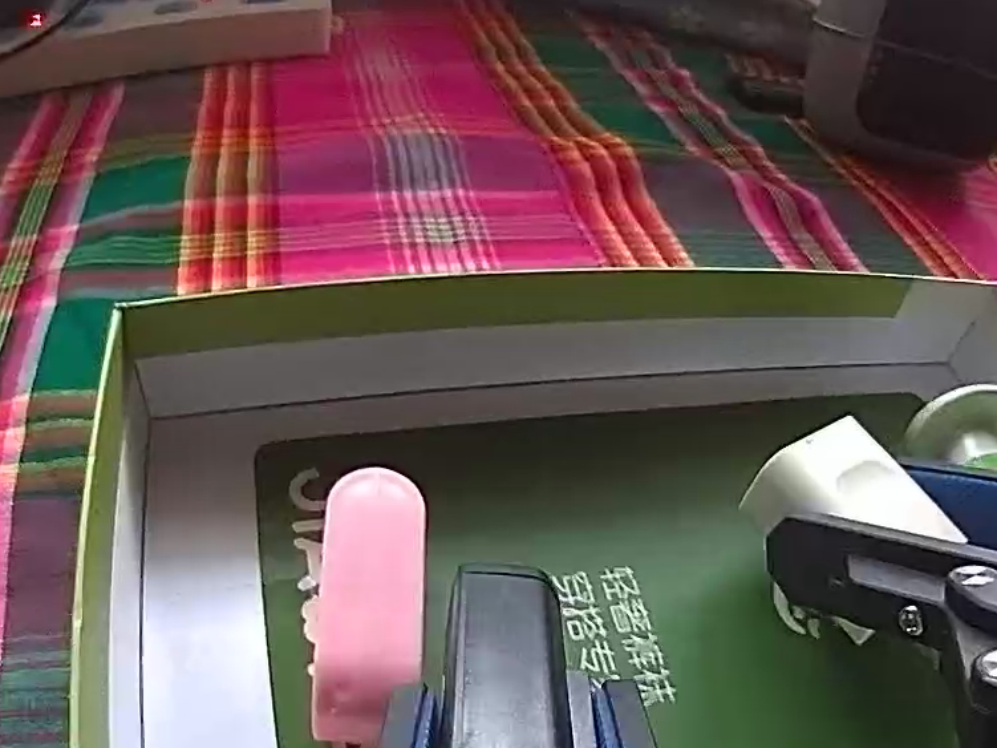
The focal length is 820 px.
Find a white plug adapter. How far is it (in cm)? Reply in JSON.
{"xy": [834, 478], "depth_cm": 15.7}
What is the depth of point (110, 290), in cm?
20.9
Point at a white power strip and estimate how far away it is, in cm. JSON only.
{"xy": [84, 40], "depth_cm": 28.3}
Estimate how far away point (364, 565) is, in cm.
13.6
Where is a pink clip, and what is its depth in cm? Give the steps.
Position in the image: (369, 578)
Edge pixels: (308, 616), (423, 618)
Span in the image = sqrt((423 - 308)^2 + (618 - 616)^2) = 115 px
Actual span ≈ 1.9 cm
Distance = focal length * actual span / span in the image = 820 * 1.9 / 115 = 13.5 cm
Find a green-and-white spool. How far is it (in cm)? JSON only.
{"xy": [967, 419], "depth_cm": 17.8}
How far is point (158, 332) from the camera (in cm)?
16.4
